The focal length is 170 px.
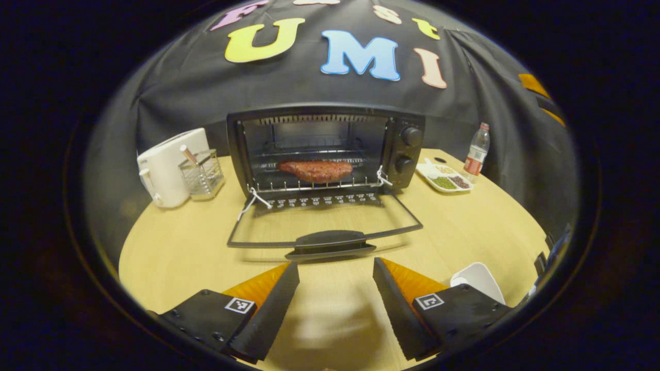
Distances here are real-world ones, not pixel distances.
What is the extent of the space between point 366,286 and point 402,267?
0.089 meters

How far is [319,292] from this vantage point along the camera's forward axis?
6.56 inches

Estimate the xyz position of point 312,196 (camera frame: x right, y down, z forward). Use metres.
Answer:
(-0.033, 0.018, 0.302)

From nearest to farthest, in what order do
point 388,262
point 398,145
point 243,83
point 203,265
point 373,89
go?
point 388,262 < point 203,265 < point 398,145 < point 243,83 < point 373,89

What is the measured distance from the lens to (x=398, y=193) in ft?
1.196

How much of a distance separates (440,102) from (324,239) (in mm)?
934

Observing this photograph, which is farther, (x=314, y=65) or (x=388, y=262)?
(x=314, y=65)

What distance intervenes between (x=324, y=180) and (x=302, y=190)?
5.6 cm

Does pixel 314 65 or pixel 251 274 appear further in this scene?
pixel 314 65

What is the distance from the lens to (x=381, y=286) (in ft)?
0.349

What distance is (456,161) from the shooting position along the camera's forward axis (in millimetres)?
574

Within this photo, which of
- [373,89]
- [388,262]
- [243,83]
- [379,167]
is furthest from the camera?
[373,89]

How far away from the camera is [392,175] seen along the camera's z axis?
32.1 cm

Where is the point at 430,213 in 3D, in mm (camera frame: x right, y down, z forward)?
(214, 61, 301)

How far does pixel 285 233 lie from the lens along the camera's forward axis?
257 mm

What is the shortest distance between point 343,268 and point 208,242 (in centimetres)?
23.8

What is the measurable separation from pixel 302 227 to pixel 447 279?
26.0 centimetres

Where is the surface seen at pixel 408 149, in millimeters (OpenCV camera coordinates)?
(153, -85, 288)

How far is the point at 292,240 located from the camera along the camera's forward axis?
0.243 metres

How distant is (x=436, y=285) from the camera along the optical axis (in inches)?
3.03

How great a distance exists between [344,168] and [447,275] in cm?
27.2

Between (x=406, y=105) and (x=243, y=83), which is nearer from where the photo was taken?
(x=243, y=83)

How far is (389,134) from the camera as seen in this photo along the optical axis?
276 millimetres
